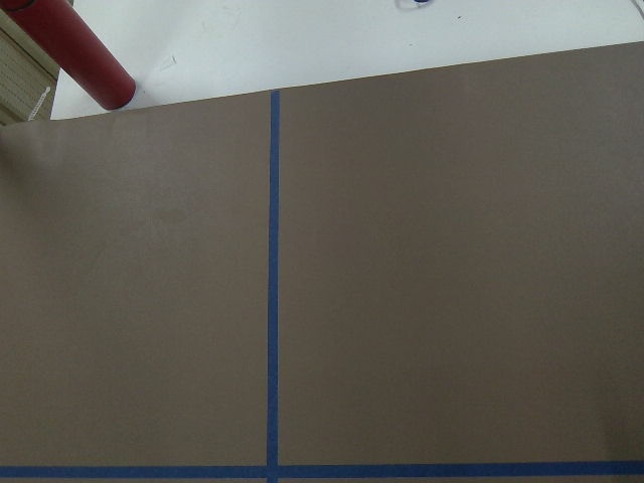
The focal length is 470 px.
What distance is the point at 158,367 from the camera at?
Roughly 45.9cm
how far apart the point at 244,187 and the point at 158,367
Roughly 20.4cm
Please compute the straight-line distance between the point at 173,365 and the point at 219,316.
Roughly 6.4cm
